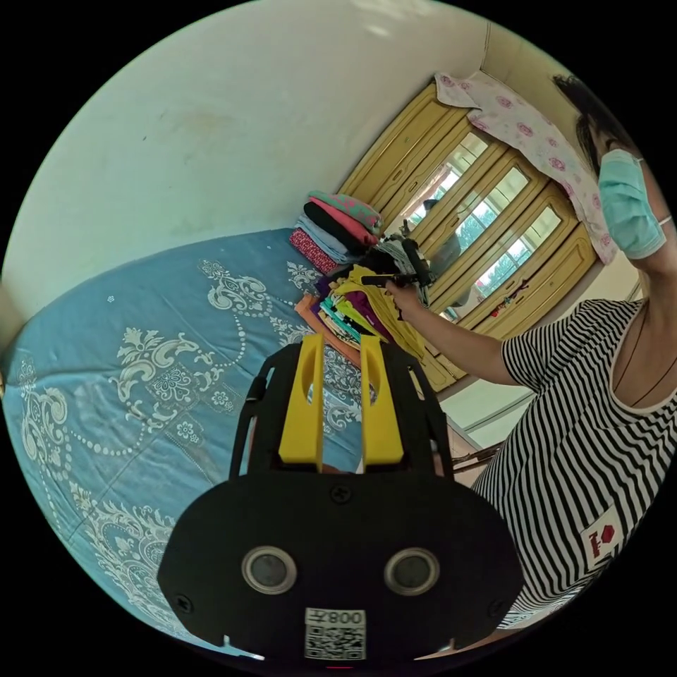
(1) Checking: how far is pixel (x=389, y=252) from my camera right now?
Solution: I'd estimate 103.4 centimeters.
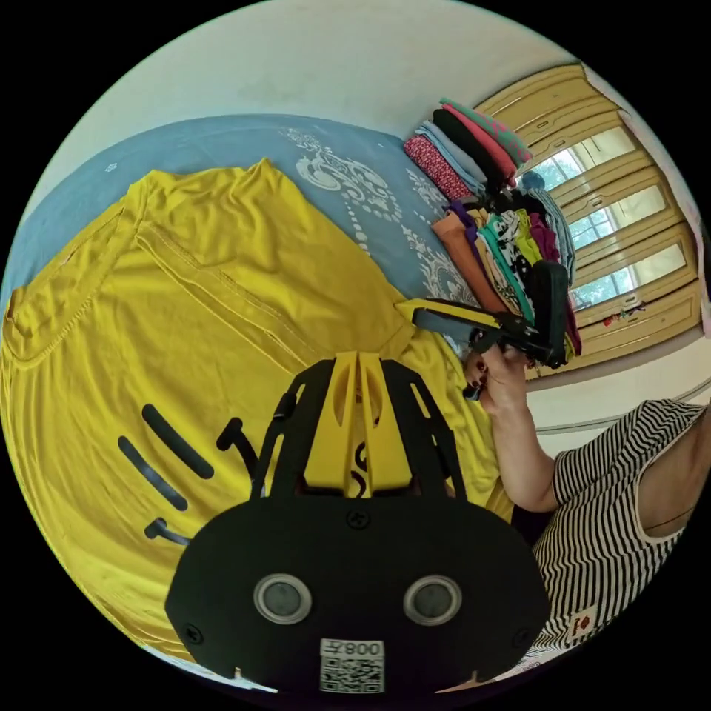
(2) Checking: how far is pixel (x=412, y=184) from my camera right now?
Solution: I'd estimate 59.4 centimeters.
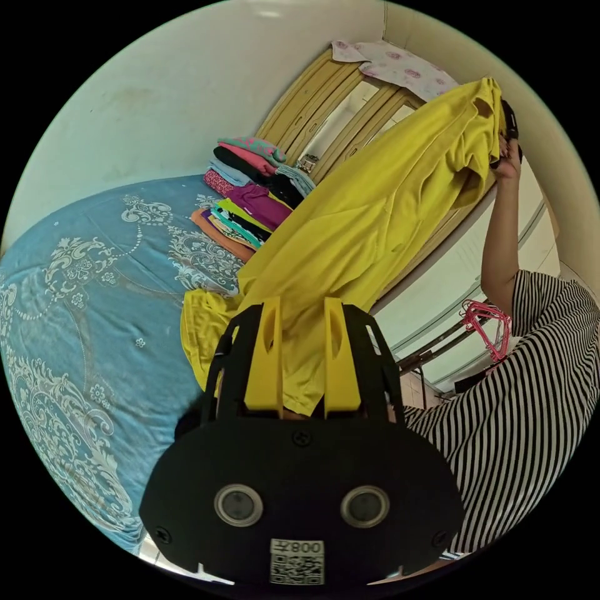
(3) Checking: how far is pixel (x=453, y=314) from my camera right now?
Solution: I'd estimate 150.2 centimeters.
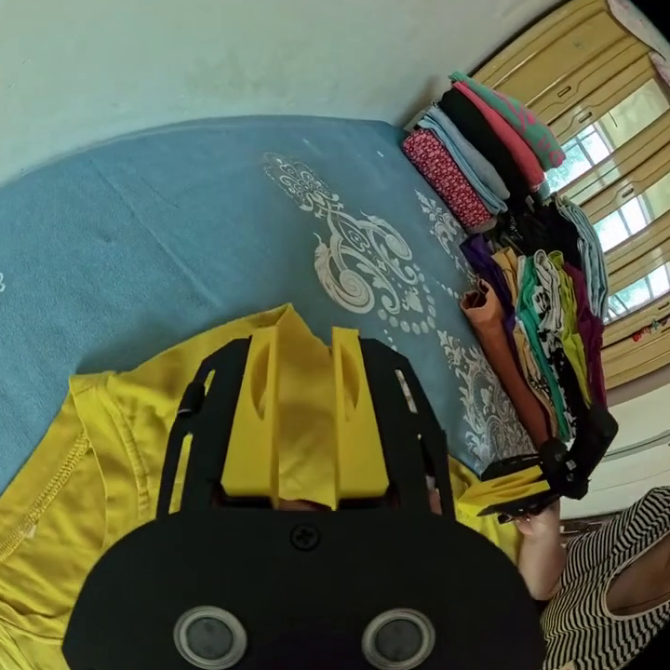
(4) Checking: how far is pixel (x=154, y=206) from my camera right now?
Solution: I'd estimate 24.5 centimeters.
